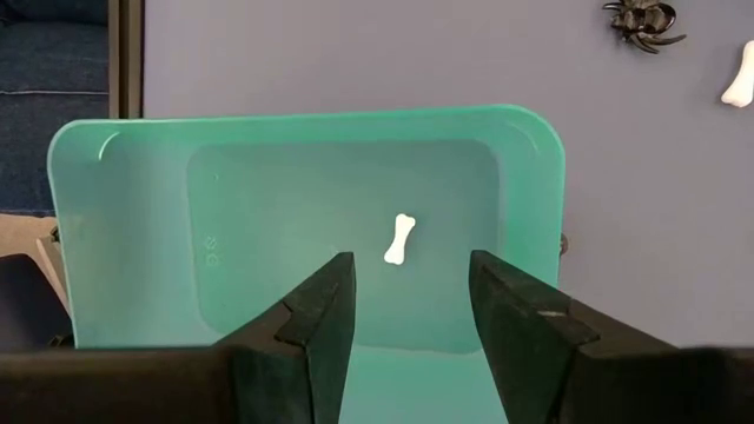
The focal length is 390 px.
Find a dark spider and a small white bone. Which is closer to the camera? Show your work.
Dark spider: pixel (634, 21), depth ≈ 15.7 cm
Small white bone: pixel (404, 222), depth ≈ 19.1 cm
Compare the depths: 15.7 < 19.1
Closer to the camera: dark spider
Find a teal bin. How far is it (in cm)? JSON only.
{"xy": [210, 205], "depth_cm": 21.3}
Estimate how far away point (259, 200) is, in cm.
20.7
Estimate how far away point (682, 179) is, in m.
0.163
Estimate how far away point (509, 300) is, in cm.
8.0
